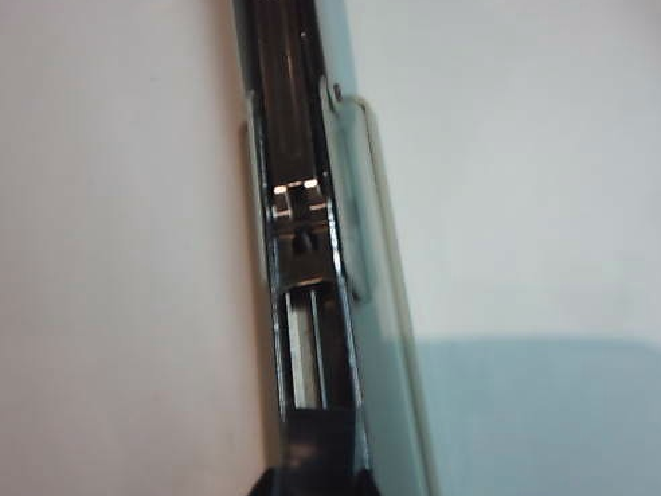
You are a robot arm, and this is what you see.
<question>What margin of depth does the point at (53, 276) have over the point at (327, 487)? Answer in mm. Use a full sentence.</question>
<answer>Depth-wise, the point at (53, 276) exceeds the point at (327, 487) by 75 millimetres.</answer>
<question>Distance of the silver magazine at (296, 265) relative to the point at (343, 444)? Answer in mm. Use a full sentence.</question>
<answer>The actual distance between the point at (343, 444) and the silver magazine at (296, 265) is close to 43 millimetres.</answer>
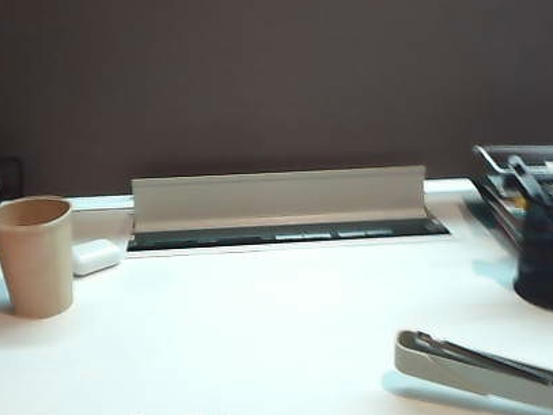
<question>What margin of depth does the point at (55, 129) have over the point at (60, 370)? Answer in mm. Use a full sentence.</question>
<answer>Depth-wise, the point at (55, 129) exceeds the point at (60, 370) by 270 millimetres.</answer>
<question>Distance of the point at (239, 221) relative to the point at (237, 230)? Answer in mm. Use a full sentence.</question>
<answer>The actual distance between the point at (237, 230) and the point at (239, 221) is close to 29 millimetres.</answer>
